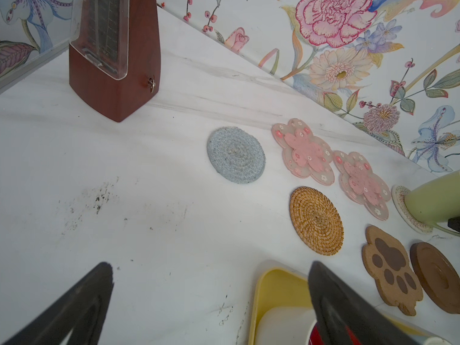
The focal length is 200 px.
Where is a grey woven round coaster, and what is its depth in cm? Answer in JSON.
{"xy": [234, 149], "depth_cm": 34.8}
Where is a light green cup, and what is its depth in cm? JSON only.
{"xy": [438, 200], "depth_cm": 39.9}
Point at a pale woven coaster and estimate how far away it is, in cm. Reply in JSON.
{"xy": [315, 217], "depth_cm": 34.0}
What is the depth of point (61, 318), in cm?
6.5
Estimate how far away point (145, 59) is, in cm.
27.4
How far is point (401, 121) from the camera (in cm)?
56.9
